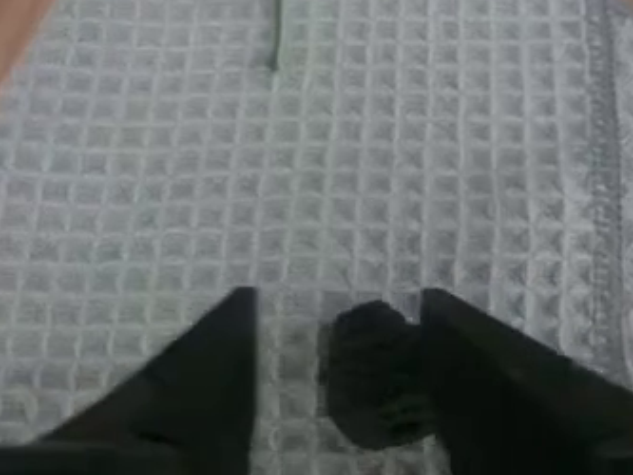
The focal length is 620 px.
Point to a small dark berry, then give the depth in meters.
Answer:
[377, 373], 0.111 meters

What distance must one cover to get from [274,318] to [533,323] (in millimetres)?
51

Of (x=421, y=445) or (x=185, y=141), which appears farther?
(x=185, y=141)

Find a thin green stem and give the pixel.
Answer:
(278, 23)

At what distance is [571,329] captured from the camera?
0.409 ft

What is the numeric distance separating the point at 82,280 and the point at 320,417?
0.056m

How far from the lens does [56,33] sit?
14.6 cm

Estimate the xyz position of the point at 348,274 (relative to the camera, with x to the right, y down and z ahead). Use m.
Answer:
(0.007, 0.008, 0.129)

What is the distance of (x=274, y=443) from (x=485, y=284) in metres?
0.052

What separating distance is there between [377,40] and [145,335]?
0.085 meters

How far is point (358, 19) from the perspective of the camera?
0.147 metres

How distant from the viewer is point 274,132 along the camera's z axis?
13.9 cm

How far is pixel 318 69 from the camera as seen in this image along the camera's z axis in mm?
143

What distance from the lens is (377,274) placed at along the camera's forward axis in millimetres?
129

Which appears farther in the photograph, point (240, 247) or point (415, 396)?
point (240, 247)

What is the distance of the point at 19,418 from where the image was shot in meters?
0.119

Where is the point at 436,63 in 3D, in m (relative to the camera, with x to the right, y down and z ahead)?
(0.028, -0.040, 0.143)

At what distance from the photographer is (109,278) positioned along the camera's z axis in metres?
0.129
